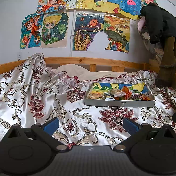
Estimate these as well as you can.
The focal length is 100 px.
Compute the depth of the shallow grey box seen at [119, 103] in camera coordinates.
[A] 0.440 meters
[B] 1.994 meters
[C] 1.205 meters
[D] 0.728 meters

[A] 0.440 meters

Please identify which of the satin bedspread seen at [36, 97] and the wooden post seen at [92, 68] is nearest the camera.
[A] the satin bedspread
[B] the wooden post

[A] the satin bedspread

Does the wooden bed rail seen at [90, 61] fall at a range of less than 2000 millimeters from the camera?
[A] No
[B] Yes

[B] Yes

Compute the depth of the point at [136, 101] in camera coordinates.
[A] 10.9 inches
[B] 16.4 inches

[B] 16.4 inches

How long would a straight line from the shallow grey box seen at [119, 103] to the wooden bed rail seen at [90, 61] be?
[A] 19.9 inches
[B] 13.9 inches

[A] 19.9 inches

